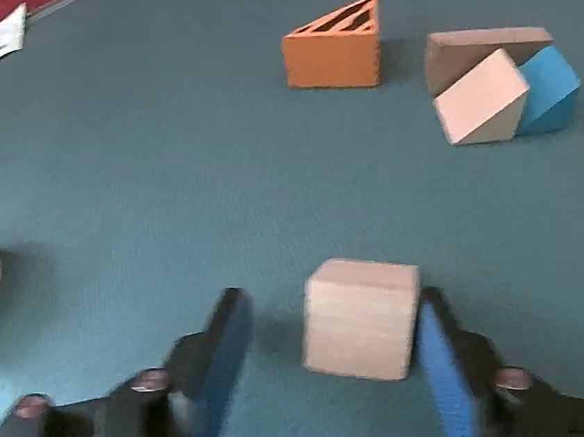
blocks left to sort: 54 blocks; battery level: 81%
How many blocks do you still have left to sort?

I have 54 blocks left to sort.

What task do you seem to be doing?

Picking up or placing a block

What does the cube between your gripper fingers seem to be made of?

It seems to be made of wood.

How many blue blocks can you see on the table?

There is one blue block.

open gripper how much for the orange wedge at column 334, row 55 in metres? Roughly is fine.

0.04 m

